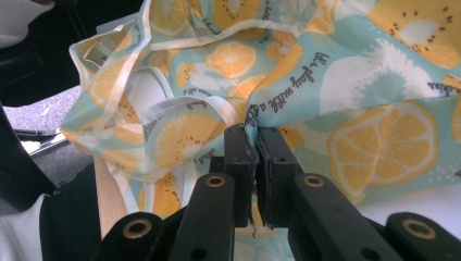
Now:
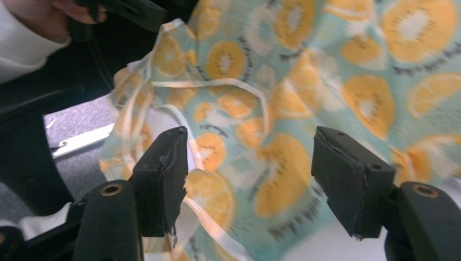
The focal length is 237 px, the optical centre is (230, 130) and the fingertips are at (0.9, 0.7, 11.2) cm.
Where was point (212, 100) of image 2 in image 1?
[198, 60]
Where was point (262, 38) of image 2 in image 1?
out of view
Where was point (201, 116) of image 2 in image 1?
[185, 79]
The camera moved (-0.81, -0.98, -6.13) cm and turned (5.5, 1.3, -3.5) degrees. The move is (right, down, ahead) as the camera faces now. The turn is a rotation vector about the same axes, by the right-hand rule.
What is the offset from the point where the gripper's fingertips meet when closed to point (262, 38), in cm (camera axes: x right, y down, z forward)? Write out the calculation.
Match in image 1: out of view, so can't triangulate
Depth ≈ 26.3 cm
Right of the camera = (x − centre x) × depth / focal length = (262 − 230) × 26.3 / 237 = 3.6 cm
Down from the camera = (y − centre y) × depth / focal length = (38 − 130) × 26.3 / 237 = -10.2 cm
Offset = (right, down, depth) − fingertips = (3.6, -10.2, 26.3) − (0.9, 0.7, 11.2) = (2.7, -10.9, 15.1) cm
Is that point where the fingertips would close? no
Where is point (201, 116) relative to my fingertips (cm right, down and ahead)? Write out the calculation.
Match in image 1: (185, 79)
Lens distortion: small
Corrected for the turn = (185, 79) rotated by (-5.5, -1.3, 3.5) degrees = (183, 99)
Shift in x = 183 − 201 = -18 px
Pixels from centre = 183 − 230 = -47 px
Depth = (focal length × move right − pixels from centre × move ahead) / shift = (237 × (-0.81) − (-47) × (-6.13)) / (-18) = (-191.97 − 288.11) / (-18) = -480.08 / (-18) = 26.7 cm
Right of the camera = (x − centre x) × depth / focal length = (201 − 230) × 26.7 / 237 = -3.3 cm
Down from the camera = (y − centre y) × depth / focal length = (116 − 130) × 26.7 / 237 = -1.6 cm
Offset = (right, down, depth) − fingertips = (-3.3, -1.6, 26.7) − (0.9, 0.7, 11.2) = (-4.2, -2.3, 15.5) cm
Is that point where the fingertips would close? no
